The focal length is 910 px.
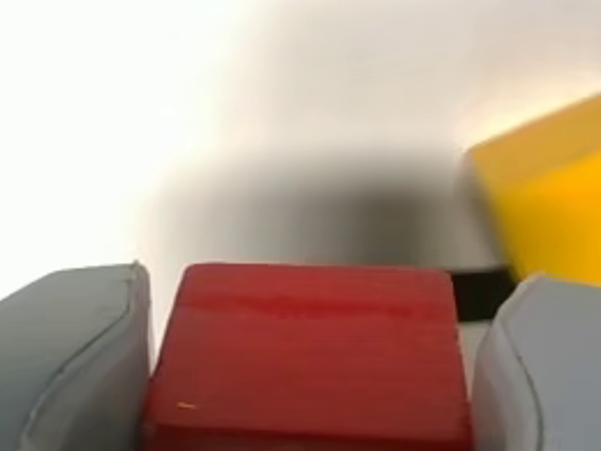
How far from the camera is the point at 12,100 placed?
0.25m

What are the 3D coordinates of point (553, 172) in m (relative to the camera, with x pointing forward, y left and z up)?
(0.227, -0.058, 0.011)

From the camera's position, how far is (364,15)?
0.25 meters

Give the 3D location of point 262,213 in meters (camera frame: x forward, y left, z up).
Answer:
(0.266, 0.012, 0.003)

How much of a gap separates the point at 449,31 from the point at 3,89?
120 millimetres

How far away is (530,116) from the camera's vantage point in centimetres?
25.9

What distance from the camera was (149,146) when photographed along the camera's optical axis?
10.16 inches

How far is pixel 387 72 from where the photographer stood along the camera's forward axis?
0.830ft

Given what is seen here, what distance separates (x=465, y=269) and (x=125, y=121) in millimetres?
107

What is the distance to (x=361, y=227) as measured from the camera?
269 mm

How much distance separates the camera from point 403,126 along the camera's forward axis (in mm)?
258

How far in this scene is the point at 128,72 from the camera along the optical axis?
0.25 m

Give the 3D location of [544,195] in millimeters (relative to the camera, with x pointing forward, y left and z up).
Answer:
(226, -56, 6)

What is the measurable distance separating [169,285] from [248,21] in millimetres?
80

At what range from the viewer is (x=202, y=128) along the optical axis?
25.7 centimetres
